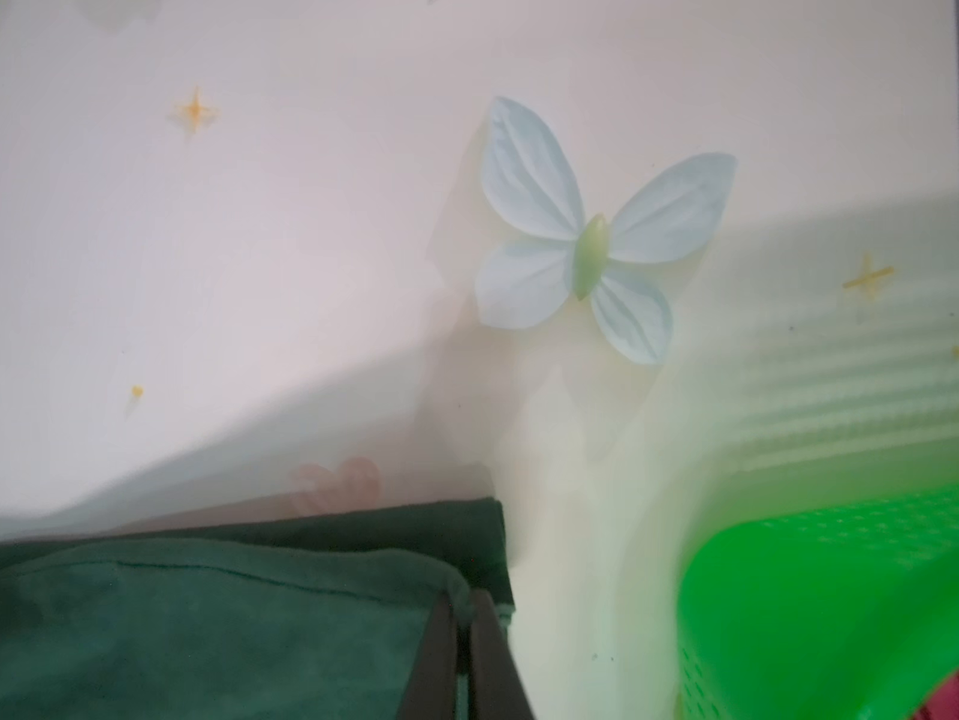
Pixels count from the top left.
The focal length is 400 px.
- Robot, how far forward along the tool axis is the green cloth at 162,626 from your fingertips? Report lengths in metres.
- approx. 0.037 m
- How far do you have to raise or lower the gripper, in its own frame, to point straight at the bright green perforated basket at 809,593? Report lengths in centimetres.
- down by 2.4 cm
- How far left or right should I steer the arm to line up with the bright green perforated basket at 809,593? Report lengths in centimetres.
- right by 10.7 cm
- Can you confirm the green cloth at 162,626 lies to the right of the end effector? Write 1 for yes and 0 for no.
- 0
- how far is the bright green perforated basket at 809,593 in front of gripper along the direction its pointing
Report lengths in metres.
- approx. 0.022 m
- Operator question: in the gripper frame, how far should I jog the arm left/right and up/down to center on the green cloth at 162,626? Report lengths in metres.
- left by 0.118 m, then down by 0.064 m
